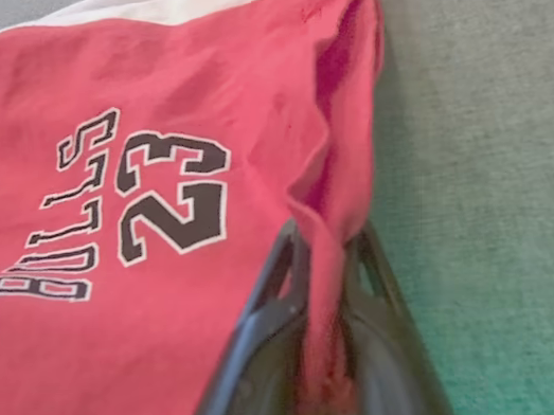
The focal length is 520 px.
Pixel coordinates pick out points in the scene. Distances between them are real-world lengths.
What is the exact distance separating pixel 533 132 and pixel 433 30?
0.047 metres

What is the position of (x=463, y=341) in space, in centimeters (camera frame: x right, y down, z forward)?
(3.9, 2.8, 10.9)

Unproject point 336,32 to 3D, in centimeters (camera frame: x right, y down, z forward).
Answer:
(1.6, -4.7, 13.9)

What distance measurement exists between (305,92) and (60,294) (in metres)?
0.076

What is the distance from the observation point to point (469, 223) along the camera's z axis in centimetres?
12.0

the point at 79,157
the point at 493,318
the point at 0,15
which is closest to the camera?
the point at 493,318

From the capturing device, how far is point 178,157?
14.0cm

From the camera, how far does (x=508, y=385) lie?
10.2 centimetres

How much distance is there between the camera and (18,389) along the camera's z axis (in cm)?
11.9

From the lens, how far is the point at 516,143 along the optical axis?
0.411 feet

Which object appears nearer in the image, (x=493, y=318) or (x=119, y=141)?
(x=493, y=318)

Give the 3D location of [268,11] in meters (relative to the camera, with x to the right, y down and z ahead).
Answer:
(-0.003, -0.060, 0.159)

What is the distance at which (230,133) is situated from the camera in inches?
5.44

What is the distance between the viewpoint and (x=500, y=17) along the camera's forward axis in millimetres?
146

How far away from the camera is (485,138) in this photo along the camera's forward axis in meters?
0.129

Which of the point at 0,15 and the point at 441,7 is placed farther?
the point at 0,15

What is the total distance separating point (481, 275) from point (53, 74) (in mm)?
145

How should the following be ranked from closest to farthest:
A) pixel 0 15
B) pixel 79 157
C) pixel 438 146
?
1. pixel 438 146
2. pixel 79 157
3. pixel 0 15

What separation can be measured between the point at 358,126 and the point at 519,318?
55 mm

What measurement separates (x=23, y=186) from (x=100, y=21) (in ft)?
0.202

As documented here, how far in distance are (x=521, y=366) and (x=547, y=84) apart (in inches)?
2.90

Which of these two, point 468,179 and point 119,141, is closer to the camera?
point 468,179

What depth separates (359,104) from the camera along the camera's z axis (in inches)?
4.84
